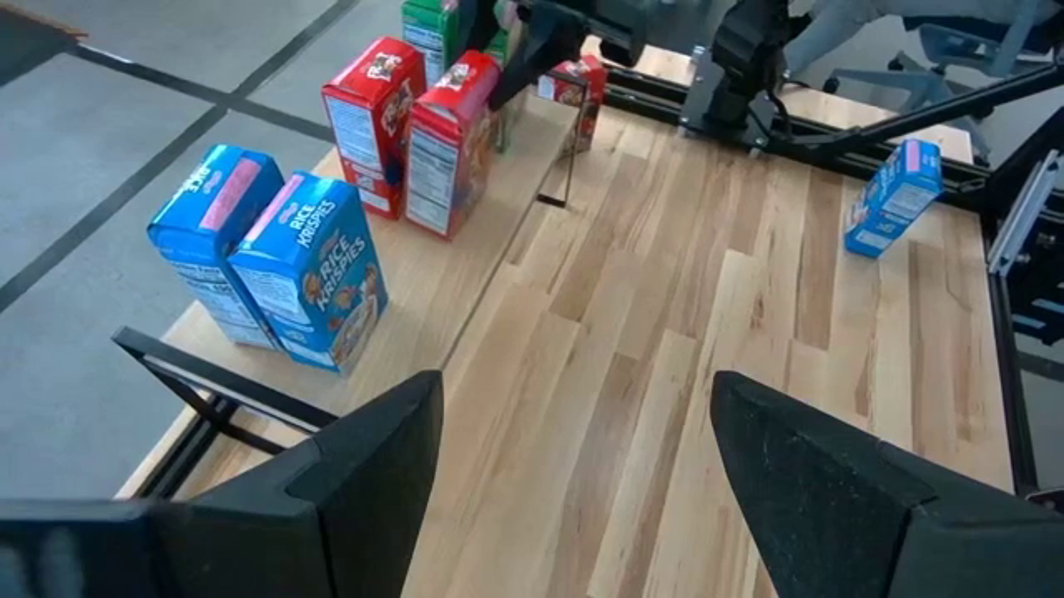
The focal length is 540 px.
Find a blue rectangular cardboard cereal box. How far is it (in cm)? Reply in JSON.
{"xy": [201, 223], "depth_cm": 29.1}
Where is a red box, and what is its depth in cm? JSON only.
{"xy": [453, 122], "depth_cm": 34.3}
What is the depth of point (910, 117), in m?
0.67
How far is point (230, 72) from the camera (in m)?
2.09
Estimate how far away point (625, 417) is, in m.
0.53
